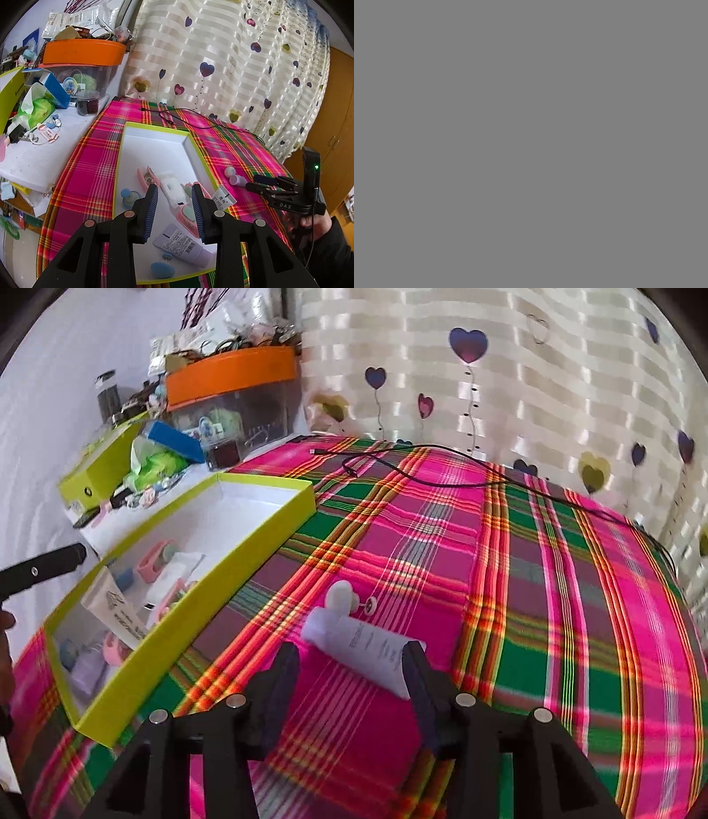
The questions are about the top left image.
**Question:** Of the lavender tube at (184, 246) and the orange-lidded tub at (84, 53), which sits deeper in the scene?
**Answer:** the orange-lidded tub

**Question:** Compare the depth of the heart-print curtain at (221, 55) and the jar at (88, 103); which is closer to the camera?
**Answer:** the jar

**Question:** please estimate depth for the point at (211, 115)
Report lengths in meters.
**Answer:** 0.642m

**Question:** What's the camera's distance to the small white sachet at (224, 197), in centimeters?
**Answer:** 15.0cm

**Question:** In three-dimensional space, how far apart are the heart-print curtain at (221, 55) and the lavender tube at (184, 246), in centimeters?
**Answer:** 63.5cm

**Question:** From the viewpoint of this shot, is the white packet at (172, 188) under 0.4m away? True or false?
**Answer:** true

